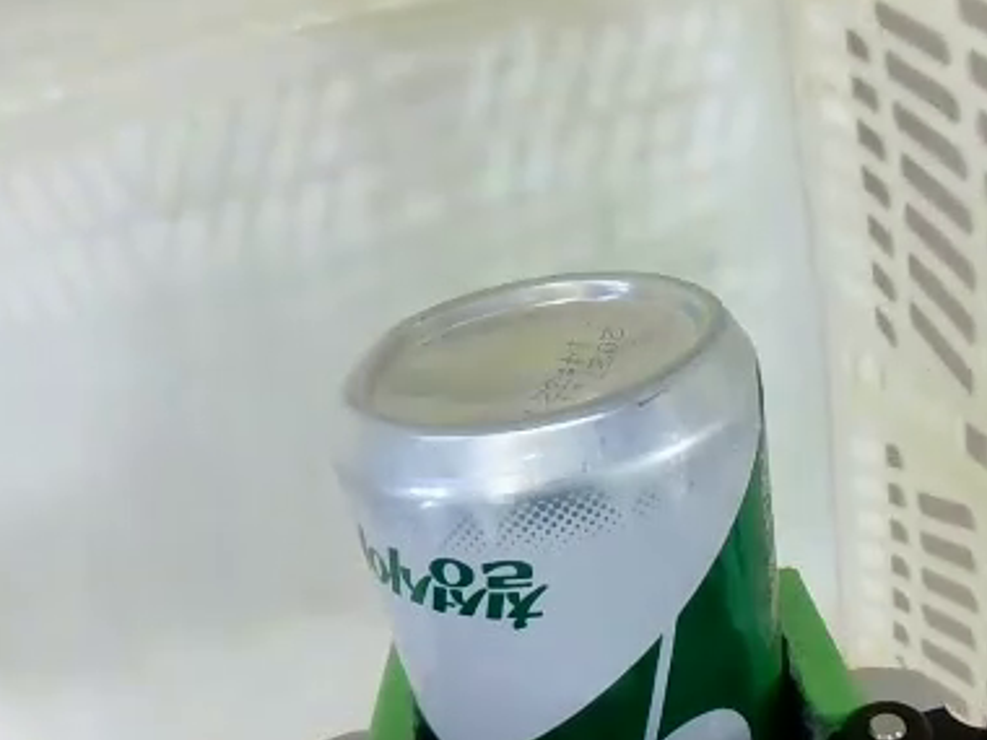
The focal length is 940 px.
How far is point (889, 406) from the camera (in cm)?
23.9
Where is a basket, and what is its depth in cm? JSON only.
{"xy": [975, 68], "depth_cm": 15.9}
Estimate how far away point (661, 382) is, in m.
0.097
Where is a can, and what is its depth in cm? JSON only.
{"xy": [551, 471], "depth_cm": 9.3}
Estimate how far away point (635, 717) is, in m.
0.104
